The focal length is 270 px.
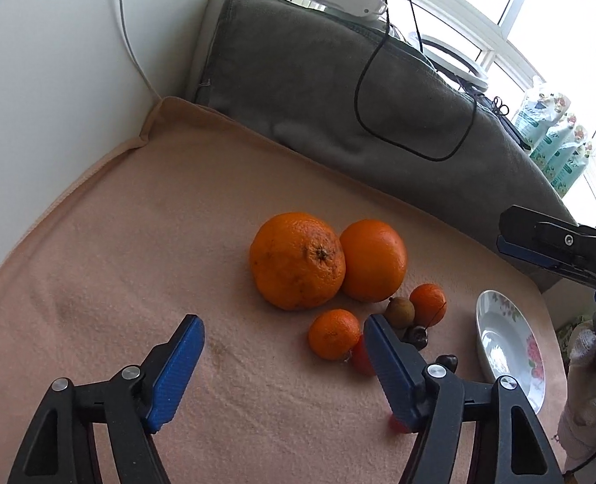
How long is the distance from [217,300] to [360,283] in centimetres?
10.9

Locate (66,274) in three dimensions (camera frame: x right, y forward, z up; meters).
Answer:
(-0.161, 0.133, -0.022)

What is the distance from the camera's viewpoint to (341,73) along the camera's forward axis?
260 mm

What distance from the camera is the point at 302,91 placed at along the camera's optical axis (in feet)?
0.950

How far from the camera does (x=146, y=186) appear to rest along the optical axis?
0.711ft

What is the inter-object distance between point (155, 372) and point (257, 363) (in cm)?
9.6

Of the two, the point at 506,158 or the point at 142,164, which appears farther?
the point at 506,158

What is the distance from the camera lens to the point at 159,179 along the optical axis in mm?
229

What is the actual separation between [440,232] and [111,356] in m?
0.415

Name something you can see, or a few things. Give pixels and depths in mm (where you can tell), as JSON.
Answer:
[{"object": "tomato", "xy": [360, 357]}, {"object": "mandarin", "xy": [333, 335], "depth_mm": 165}]

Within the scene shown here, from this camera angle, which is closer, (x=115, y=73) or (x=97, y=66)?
(x=97, y=66)

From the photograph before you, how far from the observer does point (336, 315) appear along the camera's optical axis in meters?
0.173

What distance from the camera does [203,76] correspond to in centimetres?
28.0

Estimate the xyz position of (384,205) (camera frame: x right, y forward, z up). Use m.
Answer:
(0.118, 0.349, 0.050)

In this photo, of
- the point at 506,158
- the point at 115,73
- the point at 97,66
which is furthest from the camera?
the point at 506,158

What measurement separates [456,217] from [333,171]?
0.199 metres

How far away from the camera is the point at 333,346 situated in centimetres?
16.5

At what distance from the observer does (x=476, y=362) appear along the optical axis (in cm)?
22.6
